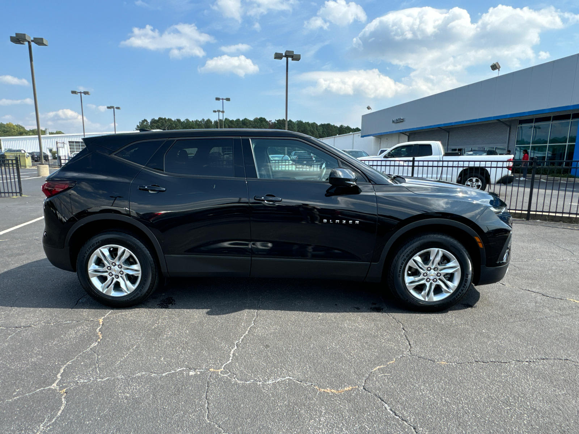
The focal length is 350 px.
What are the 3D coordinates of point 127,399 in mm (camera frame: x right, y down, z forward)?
(-1035, 1164, 2219)

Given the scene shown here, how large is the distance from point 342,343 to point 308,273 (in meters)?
0.78

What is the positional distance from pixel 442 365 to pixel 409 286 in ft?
2.98

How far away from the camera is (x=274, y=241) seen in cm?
335

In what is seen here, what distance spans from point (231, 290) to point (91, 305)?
1.45 meters

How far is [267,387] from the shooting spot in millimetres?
2332

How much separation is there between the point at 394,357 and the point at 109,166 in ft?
10.5

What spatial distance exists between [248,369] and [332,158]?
206cm

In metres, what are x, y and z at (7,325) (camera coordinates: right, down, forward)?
(-2.56, 0.99, 3.15)

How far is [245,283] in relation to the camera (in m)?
4.18

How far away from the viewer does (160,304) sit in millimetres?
3619

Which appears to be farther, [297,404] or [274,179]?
[274,179]

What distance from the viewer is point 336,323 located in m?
3.21

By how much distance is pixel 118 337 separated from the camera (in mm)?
2961

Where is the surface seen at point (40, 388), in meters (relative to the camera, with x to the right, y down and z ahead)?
(-1.66, 1.14, 2.31)

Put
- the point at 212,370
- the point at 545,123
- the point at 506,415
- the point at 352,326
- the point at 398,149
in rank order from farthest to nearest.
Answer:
the point at 545,123
the point at 398,149
the point at 352,326
the point at 212,370
the point at 506,415

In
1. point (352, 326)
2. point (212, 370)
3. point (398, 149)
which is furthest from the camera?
point (398, 149)

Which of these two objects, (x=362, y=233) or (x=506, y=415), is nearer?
(x=506, y=415)

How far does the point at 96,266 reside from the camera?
3.46 m

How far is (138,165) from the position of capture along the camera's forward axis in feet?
11.5

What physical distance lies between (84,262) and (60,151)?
51799mm

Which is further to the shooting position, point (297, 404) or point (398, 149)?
point (398, 149)

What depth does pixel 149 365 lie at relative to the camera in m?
2.57
